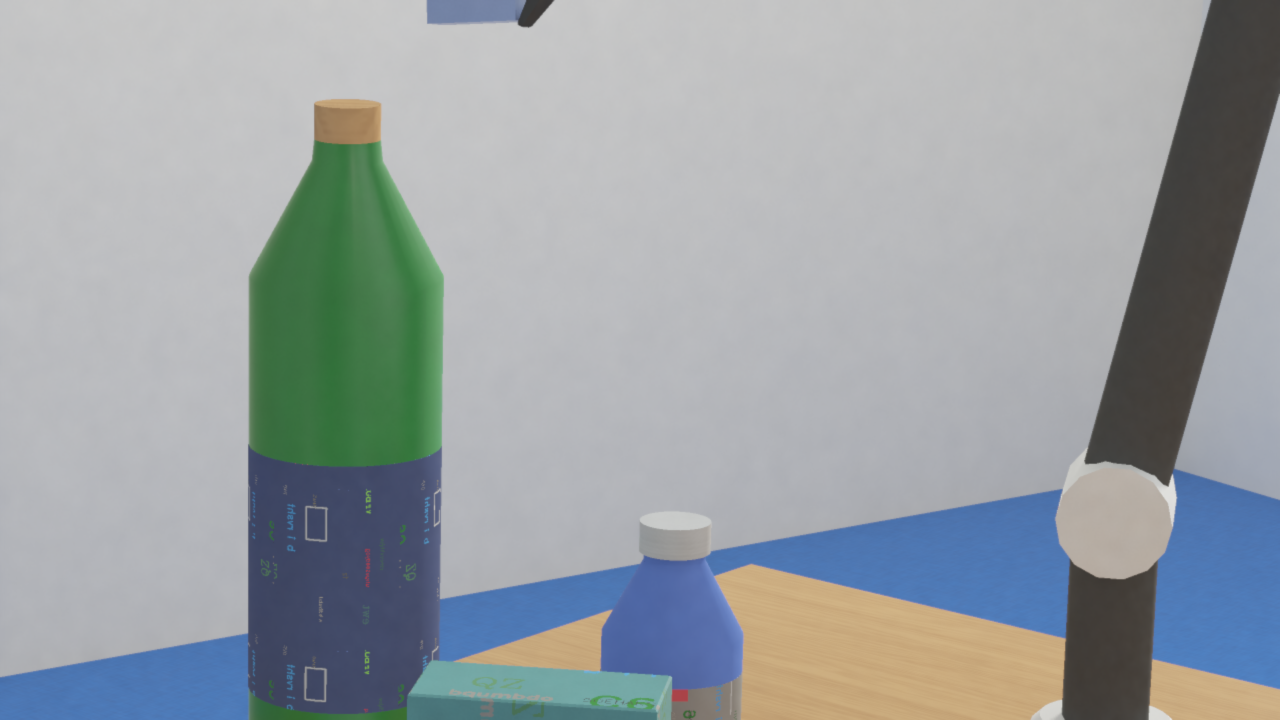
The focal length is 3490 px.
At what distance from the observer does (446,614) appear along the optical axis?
196.85 inches

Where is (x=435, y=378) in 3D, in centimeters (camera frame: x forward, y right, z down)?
(156.8, -9.2, 0.8)

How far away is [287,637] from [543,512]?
3.59 meters

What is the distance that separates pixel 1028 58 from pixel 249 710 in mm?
4096

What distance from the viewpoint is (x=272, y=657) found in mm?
1577

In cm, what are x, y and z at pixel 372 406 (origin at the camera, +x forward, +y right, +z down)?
(154.3, -11.8, 2.1)

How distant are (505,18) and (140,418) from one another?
320.8cm

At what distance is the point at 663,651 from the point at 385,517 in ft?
0.59

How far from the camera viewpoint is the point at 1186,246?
153.9 centimetres

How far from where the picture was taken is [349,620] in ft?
5.12

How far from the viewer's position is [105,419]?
4.69 m

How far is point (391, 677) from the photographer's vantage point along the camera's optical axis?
5.167ft

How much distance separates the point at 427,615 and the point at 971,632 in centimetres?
38.7

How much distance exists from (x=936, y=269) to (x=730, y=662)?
4119 millimetres

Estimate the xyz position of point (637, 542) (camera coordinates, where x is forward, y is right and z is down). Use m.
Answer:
(5.277, -0.004, 0.276)

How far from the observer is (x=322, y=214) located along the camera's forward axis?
1.54 m

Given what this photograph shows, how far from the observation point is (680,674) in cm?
143.9

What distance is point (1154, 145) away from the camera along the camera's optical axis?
5777 mm
